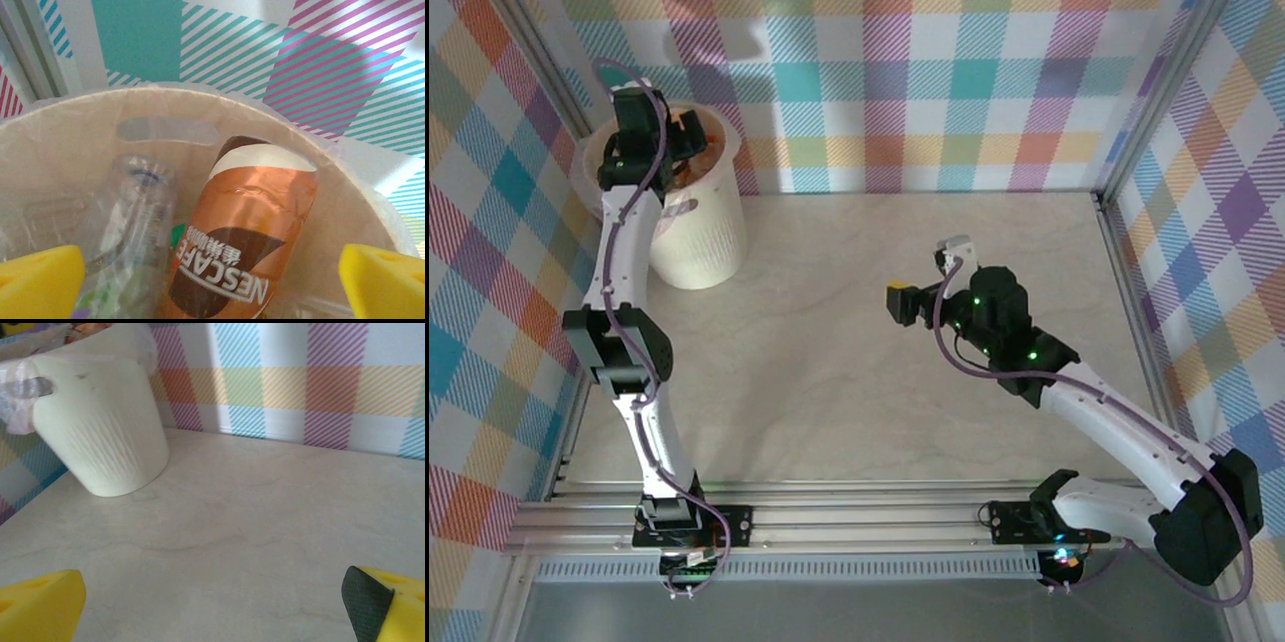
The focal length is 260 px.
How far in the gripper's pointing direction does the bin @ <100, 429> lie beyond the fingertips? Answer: about 355 millimeters
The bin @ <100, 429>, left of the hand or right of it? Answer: left
